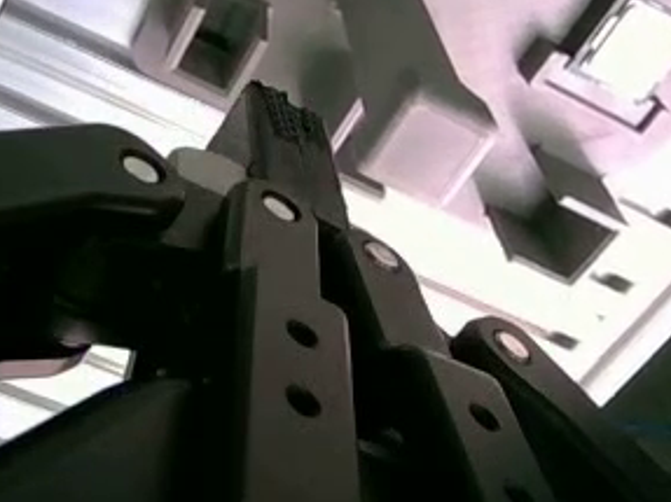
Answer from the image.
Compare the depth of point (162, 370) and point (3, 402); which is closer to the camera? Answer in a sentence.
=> That's point (162, 370).
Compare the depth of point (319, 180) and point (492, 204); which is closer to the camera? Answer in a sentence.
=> That's point (319, 180).
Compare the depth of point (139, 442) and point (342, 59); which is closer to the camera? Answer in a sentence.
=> That's point (139, 442).
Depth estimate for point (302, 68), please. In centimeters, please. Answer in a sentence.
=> Point (302, 68) sits about 38 cm away.
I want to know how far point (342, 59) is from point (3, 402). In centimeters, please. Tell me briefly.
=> Just about 26 cm.
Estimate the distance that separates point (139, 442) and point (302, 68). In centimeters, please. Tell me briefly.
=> Approximately 31 cm.
